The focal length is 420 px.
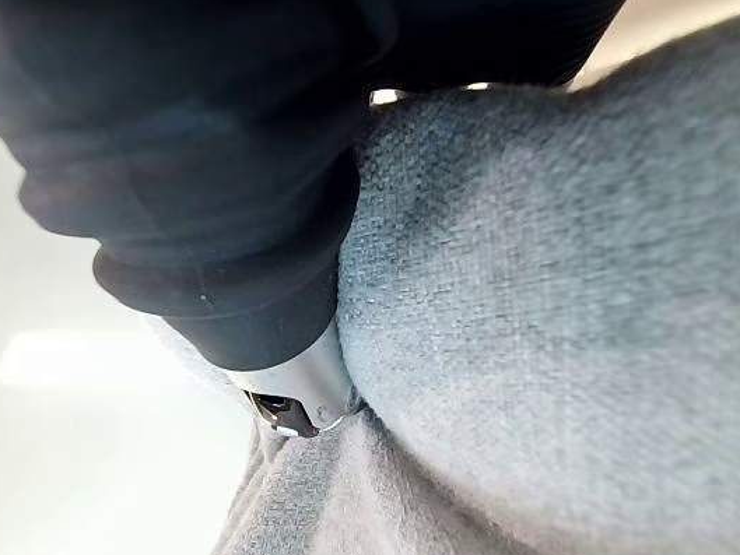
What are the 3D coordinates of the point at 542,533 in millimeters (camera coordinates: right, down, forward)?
(32, 47, 77)

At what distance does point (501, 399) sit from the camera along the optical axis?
0.07 meters

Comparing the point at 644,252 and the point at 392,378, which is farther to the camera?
the point at 392,378

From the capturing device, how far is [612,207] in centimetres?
5.8

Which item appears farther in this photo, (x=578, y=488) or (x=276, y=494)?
(x=276, y=494)

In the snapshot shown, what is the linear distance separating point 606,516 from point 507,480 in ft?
0.05

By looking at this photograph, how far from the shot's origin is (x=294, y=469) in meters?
0.10

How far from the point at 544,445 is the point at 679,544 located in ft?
0.07

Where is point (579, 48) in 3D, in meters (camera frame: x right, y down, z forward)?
(0.036, -0.040, 0.078)

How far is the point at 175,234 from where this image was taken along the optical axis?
60mm

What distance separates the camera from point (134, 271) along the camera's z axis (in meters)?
0.06

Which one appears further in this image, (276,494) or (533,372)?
(276,494)

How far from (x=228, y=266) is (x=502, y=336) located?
1.80 inches

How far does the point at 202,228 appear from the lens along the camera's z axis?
6.0cm

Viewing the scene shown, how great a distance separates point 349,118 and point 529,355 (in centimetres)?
4.6

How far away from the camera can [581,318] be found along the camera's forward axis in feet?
0.20

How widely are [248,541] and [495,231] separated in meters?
0.09

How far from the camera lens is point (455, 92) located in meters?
0.07

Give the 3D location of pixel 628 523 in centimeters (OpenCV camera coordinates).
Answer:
(4.0, 3.8, 6.5)

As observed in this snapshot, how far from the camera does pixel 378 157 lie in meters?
0.08

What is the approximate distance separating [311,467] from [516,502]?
0.164ft
